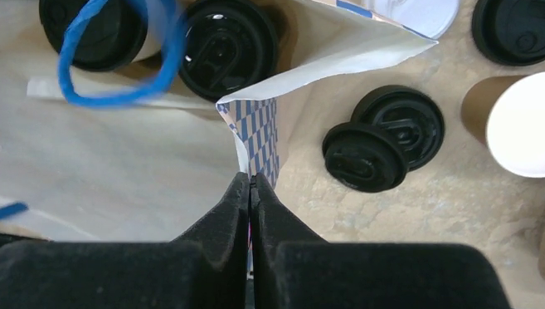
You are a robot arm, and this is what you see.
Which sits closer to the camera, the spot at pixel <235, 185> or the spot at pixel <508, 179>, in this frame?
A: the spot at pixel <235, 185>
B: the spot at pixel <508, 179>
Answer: A
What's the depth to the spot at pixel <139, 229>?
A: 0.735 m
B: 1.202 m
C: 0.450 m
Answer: C
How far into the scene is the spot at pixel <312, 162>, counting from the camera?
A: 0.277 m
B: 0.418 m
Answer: B
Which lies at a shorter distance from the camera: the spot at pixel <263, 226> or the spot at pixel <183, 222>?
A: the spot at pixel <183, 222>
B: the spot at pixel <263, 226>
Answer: B
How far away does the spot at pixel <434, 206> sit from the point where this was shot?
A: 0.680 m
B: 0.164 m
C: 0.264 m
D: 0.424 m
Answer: D
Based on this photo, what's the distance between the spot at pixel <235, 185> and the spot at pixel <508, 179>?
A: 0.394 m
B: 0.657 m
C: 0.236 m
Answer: A
